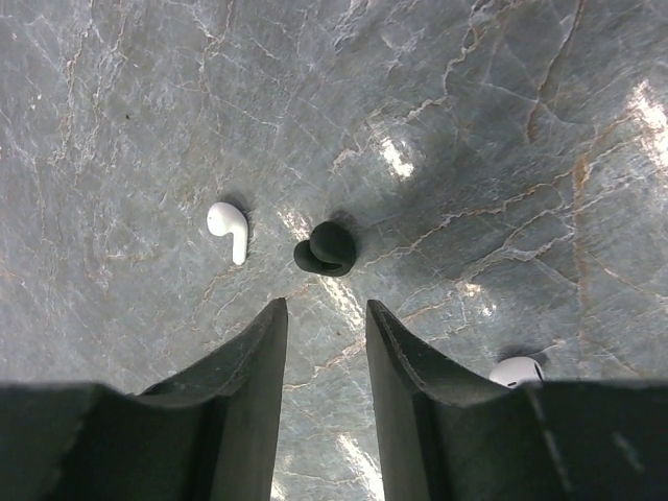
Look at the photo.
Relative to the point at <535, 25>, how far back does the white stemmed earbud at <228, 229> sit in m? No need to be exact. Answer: Something like 0.08 m.
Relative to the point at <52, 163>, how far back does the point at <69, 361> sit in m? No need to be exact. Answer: Something like 0.13 m.
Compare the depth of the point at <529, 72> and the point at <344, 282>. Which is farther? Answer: The more distant is the point at <344, 282>.
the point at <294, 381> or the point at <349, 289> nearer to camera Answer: The point at <349, 289>.
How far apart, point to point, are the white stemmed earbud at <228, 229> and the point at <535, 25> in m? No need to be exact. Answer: About 0.13 m.
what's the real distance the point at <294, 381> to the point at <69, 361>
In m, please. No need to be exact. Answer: It's about 0.27 m.
